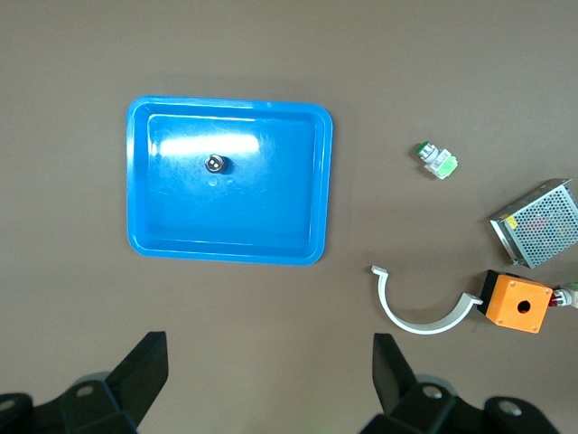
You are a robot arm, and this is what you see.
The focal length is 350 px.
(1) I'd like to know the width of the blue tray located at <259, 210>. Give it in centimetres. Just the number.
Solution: 32.9
